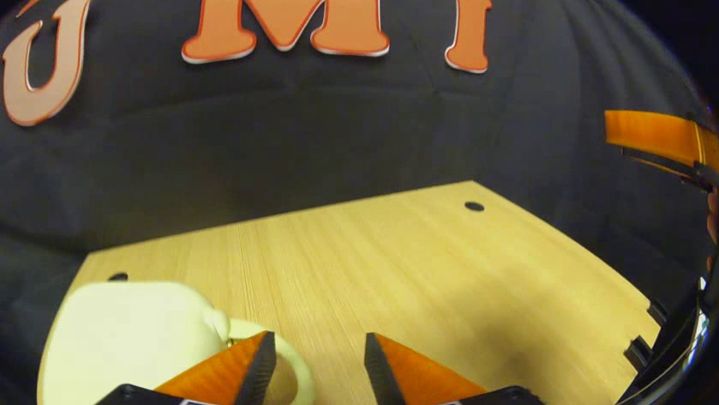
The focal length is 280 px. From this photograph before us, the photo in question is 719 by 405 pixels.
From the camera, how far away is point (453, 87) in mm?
611

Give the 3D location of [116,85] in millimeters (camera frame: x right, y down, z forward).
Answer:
(-407, -253, 293)

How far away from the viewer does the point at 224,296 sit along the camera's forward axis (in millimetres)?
383

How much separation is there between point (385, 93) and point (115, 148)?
1.848 feet

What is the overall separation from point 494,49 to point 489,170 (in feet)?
1.299

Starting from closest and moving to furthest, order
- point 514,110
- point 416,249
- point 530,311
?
point 530,311 → point 416,249 → point 514,110

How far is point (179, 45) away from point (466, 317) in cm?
66.5

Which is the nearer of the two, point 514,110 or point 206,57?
point 206,57

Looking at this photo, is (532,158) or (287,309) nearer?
(287,309)

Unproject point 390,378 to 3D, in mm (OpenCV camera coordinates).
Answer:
(15, 80, 89)

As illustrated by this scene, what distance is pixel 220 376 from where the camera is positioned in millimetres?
78

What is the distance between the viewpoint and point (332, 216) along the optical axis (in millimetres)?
616

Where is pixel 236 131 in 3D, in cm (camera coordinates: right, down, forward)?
(-22.6, -15.7, 46.4)

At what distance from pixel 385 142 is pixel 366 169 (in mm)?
86

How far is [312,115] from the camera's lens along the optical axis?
509 millimetres

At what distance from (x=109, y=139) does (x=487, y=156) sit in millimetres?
913

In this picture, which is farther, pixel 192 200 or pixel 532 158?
pixel 532 158

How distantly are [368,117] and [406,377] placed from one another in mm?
555

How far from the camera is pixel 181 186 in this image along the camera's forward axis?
48.1 cm

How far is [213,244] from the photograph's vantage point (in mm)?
519

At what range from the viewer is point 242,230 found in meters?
0.563

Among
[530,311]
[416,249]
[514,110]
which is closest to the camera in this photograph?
[530,311]

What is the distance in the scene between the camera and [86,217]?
393mm
